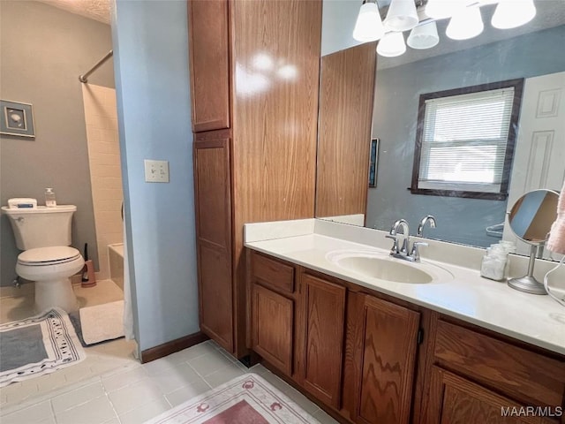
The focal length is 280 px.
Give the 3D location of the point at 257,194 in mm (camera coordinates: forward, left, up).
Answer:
(1550, 140, 96)

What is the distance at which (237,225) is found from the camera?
1.49 m

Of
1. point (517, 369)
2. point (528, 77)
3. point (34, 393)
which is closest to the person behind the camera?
point (517, 369)

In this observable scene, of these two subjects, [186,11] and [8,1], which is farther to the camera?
[8,1]

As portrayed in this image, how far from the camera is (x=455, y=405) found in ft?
2.70

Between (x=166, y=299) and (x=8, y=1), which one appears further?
(x=8, y=1)

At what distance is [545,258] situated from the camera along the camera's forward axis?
1.03 meters

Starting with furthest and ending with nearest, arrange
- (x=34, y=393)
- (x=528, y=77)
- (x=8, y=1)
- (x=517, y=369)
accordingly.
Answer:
(x=8, y=1) > (x=34, y=393) > (x=528, y=77) > (x=517, y=369)

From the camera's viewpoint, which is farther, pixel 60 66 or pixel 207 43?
pixel 60 66

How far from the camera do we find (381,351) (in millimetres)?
999

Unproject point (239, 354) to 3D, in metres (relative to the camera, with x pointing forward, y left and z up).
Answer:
(1.61, 0.25, -0.82)

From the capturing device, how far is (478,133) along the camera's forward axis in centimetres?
120

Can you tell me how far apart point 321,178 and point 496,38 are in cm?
105

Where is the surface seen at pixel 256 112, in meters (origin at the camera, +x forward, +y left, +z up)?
(1.48, 0.14, 0.53)

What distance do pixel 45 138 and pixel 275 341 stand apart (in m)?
2.68

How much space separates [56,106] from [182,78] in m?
1.69

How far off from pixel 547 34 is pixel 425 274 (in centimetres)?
99

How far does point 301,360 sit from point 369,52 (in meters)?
1.67

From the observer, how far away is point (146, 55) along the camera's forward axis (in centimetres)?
151

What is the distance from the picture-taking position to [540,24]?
1.03 metres

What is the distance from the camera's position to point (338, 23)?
5.54 ft

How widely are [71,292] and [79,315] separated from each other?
0.23 m

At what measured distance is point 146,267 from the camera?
1628 mm
